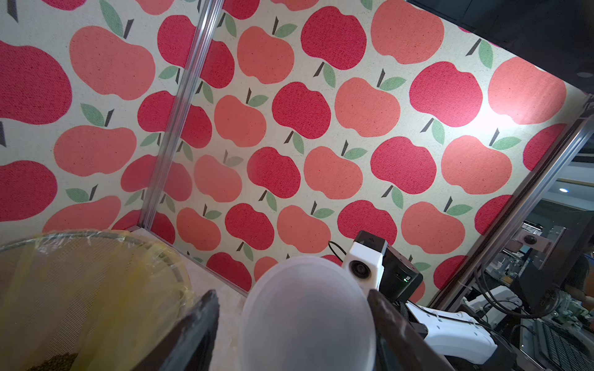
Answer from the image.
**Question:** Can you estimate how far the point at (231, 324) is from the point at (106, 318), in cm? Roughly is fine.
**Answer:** 33

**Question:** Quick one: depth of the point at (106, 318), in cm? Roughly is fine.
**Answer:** 34

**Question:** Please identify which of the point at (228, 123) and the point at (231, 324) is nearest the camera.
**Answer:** point at (231, 324)

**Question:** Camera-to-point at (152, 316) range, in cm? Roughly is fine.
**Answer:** 29

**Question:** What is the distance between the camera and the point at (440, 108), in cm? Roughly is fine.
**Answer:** 57

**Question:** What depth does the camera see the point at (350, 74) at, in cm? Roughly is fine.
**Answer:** 60

